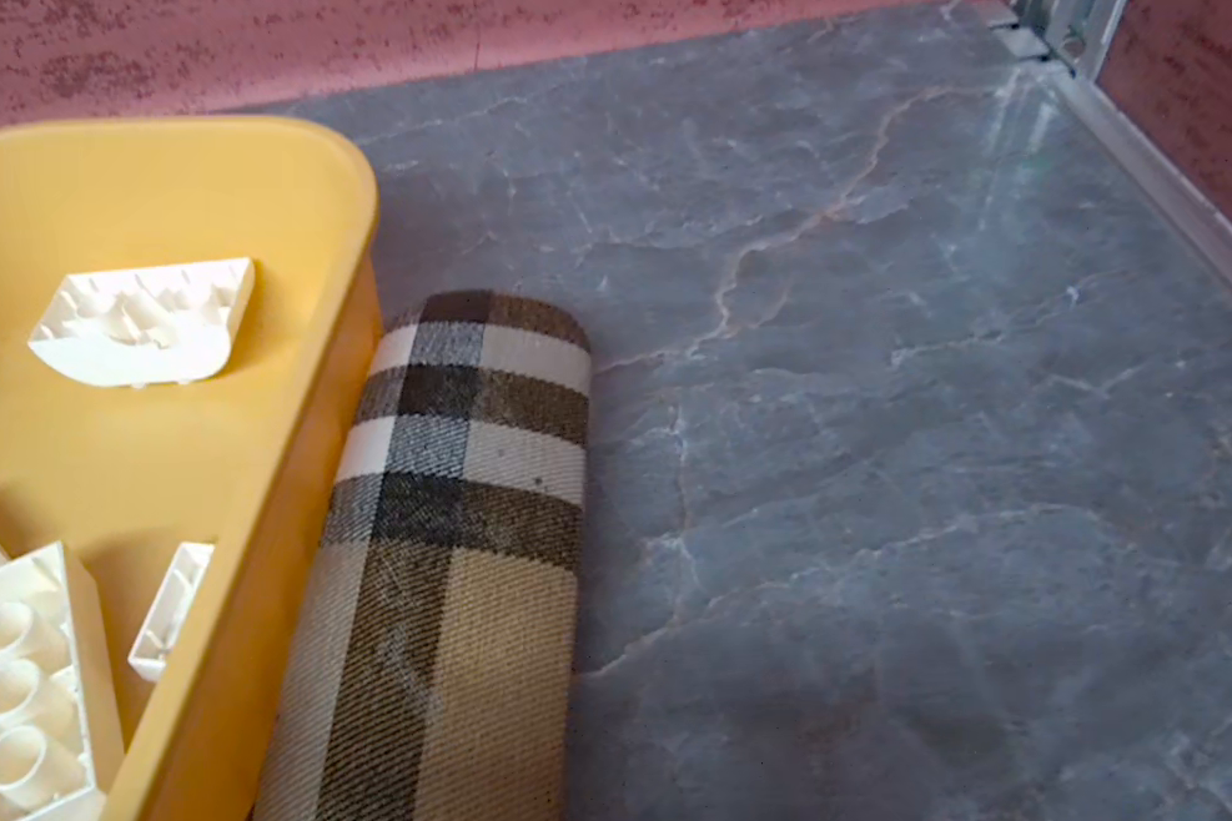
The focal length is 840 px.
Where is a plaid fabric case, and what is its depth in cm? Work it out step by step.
Position in the image: (456, 616)
Edges: (302, 610), (572, 664)
Size in pixels = sqrt((572 - 302)^2 + (664 - 610)^2) = 275 px
True size ≈ 5.8 cm
Depth = focal length * true size / size in pixels = 840 * 5.8 / 275 = 17.7 cm
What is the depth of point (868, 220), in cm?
28.9
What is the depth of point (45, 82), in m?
0.41
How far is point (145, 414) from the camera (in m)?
0.27
